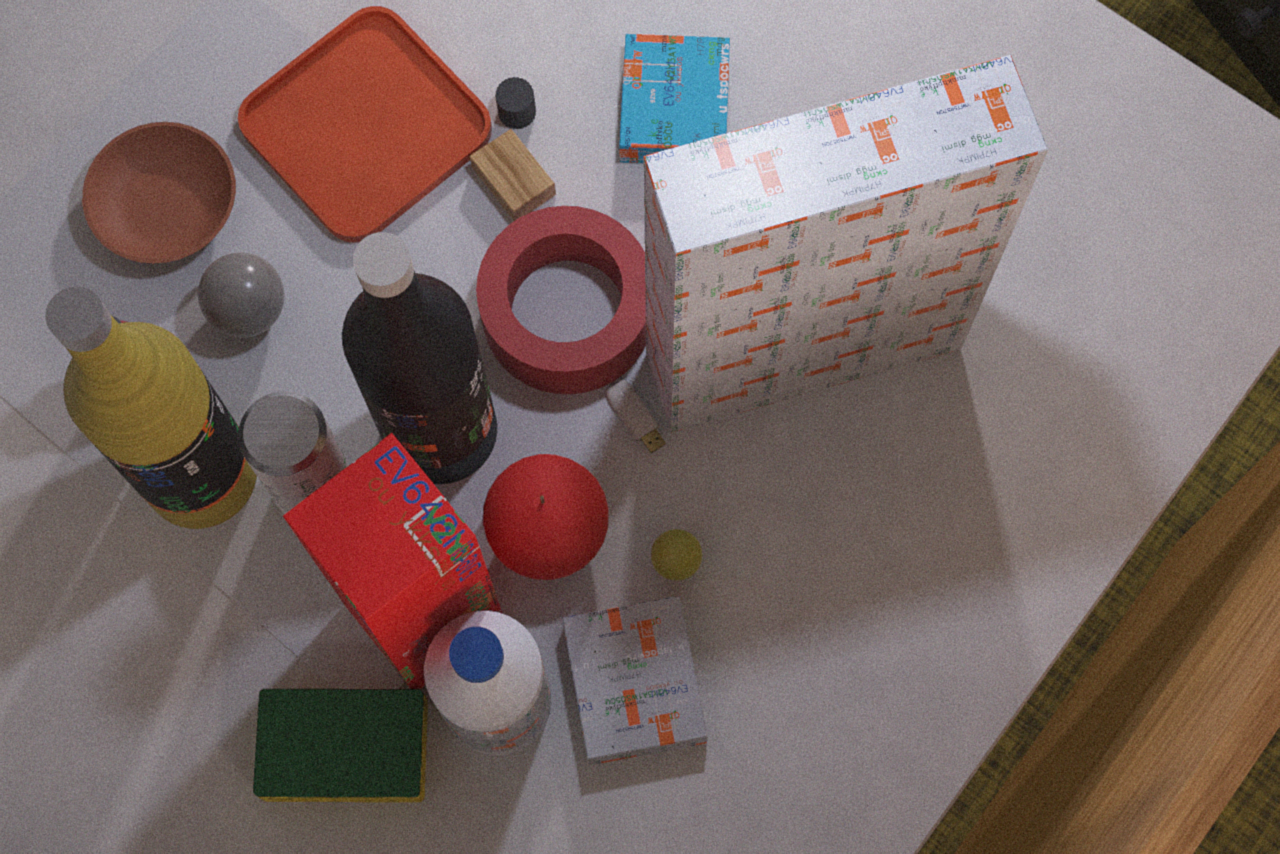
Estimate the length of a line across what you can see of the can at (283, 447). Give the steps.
Real size: about 5.2 cm
Opposite edges: (253, 469), (325, 419)
Size in pixels = sqrt((325 - 253)^2 + (469 - 419)^2) = 88 px
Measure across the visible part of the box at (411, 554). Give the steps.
Real size: about 7.7 cm
Opposite edges: (345, 606), (459, 517)
Size in pixels = sqrt((459 - 345)^2 + (606 - 517)^2) = 145 px
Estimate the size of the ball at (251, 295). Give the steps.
Real size: about 5.5 cm
Opposite edges: (198, 295), (284, 295)
Size in pixels = 284 - 198 = 86 px
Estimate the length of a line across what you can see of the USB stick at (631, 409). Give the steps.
Real size: about 5.1 cm
Opposite edges: (615, 385), (658, 448)
Size in pixels = sqrt((658 - 615)^2 + (448 - 385)^2) = 76 px
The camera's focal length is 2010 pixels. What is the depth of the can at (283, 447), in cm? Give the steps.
Distance = focal length * real size / size in pixels = 2010 * 5.2 / 88 = 118.8 cm
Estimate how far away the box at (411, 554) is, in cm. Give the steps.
Distance = focal length * real size / size in pixels = 2010 * 7.7 / 145 = 106.7 cm
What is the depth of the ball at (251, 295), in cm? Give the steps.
Distance = focal length * real size / size in pixels = 2010 * 5.5 / 86 = 128.5 cm
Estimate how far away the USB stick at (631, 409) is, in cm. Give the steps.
Distance = focal length * real size / size in pixels = 2010 * 5.1 / 76 = 134.9 cm
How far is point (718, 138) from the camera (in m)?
1.053
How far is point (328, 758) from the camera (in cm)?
124.1
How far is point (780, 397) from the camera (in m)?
1.331
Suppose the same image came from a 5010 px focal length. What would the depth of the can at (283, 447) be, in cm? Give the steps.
Distance = focal length * real size / size in pixels = 5010 * 5.2 / 88 = 296.0 cm
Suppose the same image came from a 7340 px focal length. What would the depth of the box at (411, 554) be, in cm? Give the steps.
Distance = focal length * real size / size in pixels = 7340 * 7.7 / 145 = 389.8 cm
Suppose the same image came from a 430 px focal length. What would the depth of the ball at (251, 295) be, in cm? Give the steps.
Distance = focal length * real size / size in pixels = 430 * 5.5 / 86 = 27.5 cm
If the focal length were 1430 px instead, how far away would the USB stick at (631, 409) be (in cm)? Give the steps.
Distance = focal length * real size / size in pixels = 1430 * 5.1 / 76 = 96.0 cm
